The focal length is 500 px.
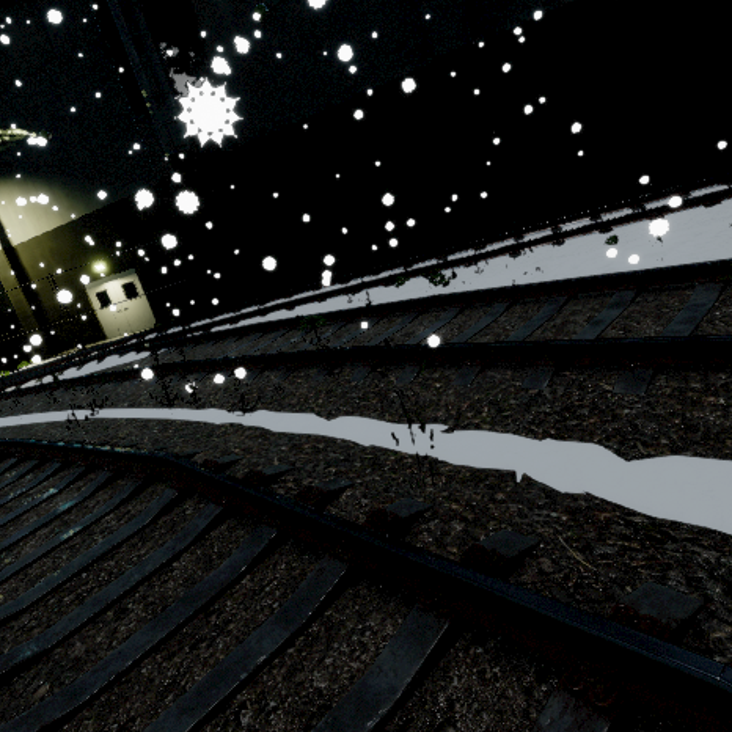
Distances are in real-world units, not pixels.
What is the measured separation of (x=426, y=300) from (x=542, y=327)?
8.15ft

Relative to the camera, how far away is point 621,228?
9699 mm

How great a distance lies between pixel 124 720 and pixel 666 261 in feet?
25.5

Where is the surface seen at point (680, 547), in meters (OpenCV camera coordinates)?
(1.46, 0.83, 2.49)

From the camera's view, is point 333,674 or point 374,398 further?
point 374,398

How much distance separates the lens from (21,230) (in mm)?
20124

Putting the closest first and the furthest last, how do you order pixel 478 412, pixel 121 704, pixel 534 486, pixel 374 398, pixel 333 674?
pixel 333 674 < pixel 121 704 < pixel 534 486 < pixel 478 412 < pixel 374 398

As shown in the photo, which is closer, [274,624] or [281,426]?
[274,624]

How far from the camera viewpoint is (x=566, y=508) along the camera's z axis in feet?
9.76

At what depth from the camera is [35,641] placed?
9.90 feet

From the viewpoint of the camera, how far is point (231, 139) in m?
15.9

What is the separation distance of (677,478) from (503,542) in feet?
3.76

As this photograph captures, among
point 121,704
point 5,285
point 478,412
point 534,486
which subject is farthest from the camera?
point 5,285

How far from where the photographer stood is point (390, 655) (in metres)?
2.24

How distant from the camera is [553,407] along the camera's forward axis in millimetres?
4057

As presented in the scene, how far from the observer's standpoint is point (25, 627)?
326 centimetres

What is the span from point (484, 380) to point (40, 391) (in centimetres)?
1171

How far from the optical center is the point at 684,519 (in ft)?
8.85

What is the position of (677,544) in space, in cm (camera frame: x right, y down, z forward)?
(146, 83, 252)

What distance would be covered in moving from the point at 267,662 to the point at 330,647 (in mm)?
307

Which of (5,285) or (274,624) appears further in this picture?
(5,285)

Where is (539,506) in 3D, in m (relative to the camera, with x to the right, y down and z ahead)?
(1.00, 0.80, 3.04)

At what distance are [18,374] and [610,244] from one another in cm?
1790
